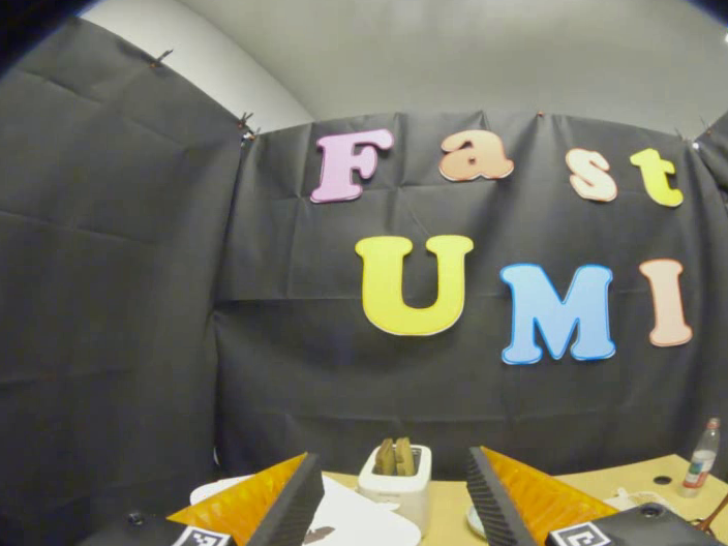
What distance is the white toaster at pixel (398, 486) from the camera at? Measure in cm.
46.7 centimeters
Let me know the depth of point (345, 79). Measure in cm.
251.8 centimeters
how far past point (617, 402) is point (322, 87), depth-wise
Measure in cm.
199.0 centimeters
